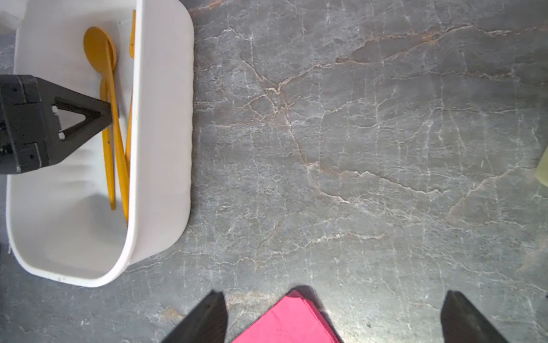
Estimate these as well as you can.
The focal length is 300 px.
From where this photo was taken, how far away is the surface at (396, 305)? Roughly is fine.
Roughly 20cm from the viewpoint.
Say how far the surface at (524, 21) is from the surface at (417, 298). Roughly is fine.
I get 18cm.
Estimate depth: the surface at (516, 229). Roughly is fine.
Its depth is about 16cm.
